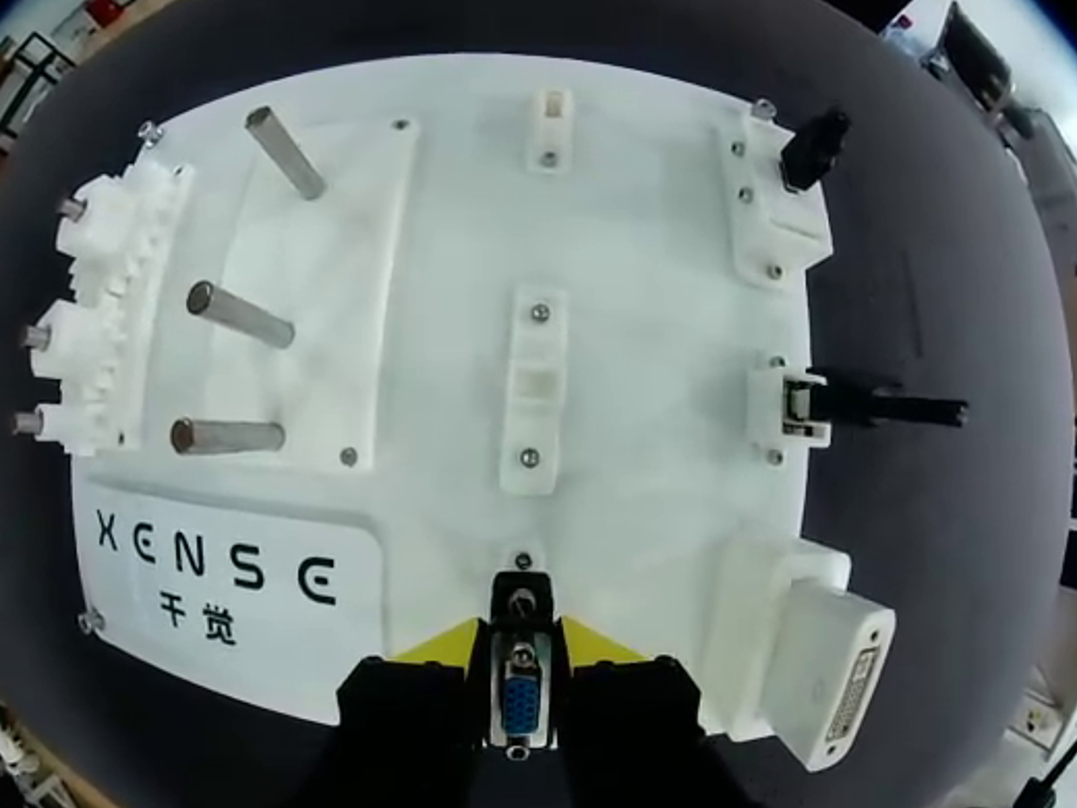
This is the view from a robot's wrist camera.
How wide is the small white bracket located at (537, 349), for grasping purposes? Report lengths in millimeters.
Just about 16 mm.
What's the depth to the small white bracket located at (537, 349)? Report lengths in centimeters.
12.0 cm, roughly.
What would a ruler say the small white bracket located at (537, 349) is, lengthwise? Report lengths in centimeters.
5.9 cm end to end.
